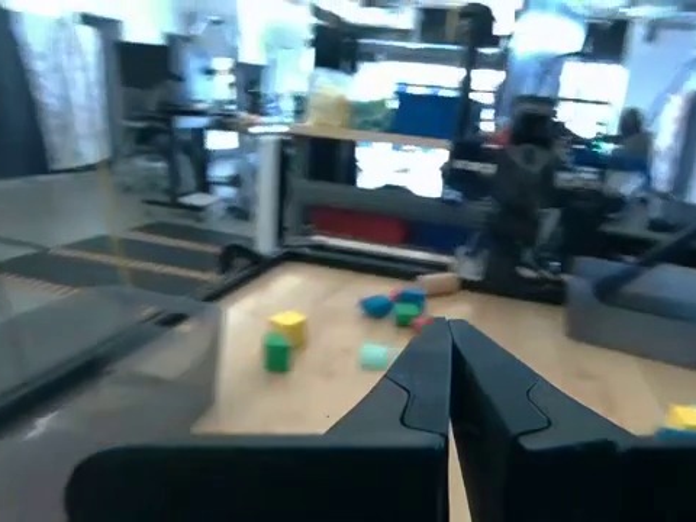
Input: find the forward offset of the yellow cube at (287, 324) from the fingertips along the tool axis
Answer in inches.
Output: 14.1
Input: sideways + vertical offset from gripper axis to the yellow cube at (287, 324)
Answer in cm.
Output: left by 13.5; down by 17.7
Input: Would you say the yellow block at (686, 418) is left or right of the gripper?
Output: right
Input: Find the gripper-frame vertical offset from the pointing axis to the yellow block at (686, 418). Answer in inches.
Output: down by 8.8
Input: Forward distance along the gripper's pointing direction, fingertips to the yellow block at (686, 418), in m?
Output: 0.260
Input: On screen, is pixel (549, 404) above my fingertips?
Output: no
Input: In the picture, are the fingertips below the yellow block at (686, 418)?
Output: no
